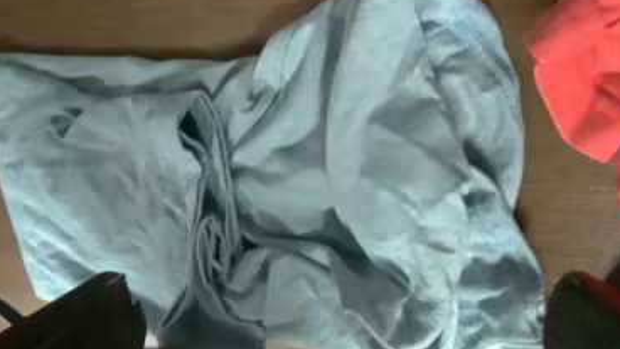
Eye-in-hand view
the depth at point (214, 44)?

Point (214, 44) is at a depth of 31.7 centimeters.

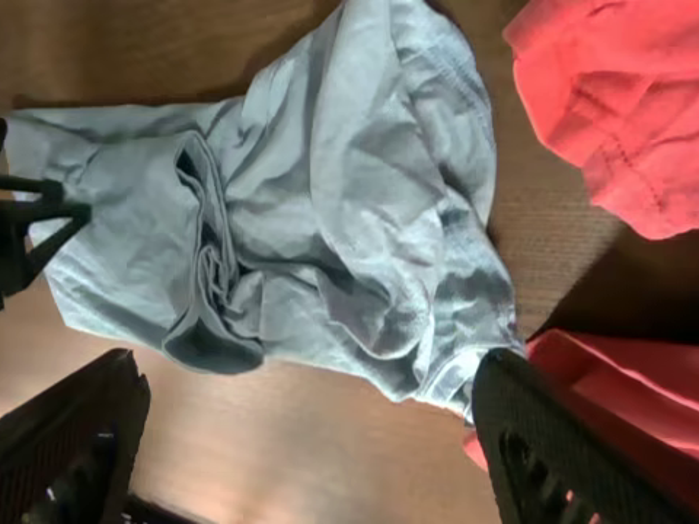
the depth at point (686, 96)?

Point (686, 96) is at a depth of 14.3 centimeters.

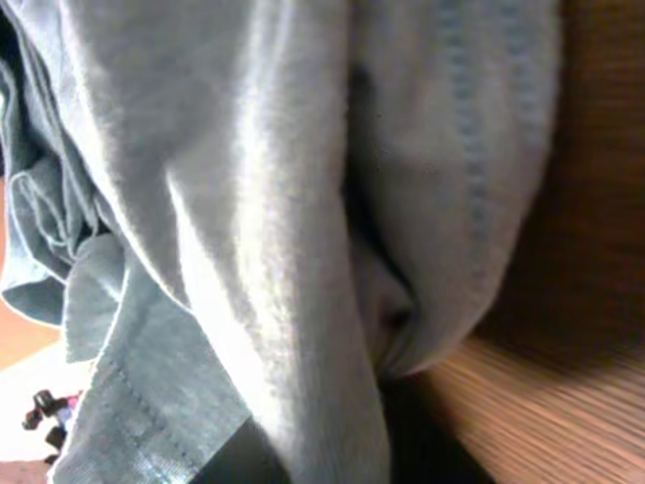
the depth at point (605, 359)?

Point (605, 359) is at a depth of 6.4 centimeters.

